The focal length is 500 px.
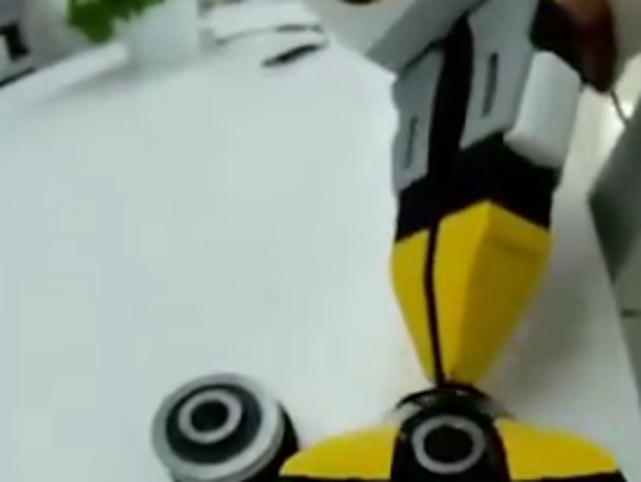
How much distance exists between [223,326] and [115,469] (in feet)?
0.258

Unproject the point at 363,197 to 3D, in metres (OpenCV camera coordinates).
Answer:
(0.025, -0.025, 0.286)

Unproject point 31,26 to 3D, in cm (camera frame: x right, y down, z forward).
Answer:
(-137.2, -89.2, 184.0)

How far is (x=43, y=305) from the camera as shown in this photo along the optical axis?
0.778 feet

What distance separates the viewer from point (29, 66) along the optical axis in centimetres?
198.2

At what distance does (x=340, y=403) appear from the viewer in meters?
0.165

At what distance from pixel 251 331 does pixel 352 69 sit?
0.444 meters

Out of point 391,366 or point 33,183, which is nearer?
point 391,366

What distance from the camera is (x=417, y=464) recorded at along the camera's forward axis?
0.120 m

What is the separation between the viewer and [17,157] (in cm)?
47.1

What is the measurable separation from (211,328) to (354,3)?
0.142 meters

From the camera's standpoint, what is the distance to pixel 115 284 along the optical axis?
246mm

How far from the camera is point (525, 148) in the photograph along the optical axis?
128 mm

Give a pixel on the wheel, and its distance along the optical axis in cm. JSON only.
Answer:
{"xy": [450, 448], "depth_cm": 12.4}

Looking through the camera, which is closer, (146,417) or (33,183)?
(146,417)

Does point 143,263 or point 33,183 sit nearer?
point 143,263

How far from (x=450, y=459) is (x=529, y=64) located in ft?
0.374

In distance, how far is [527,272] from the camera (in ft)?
0.417
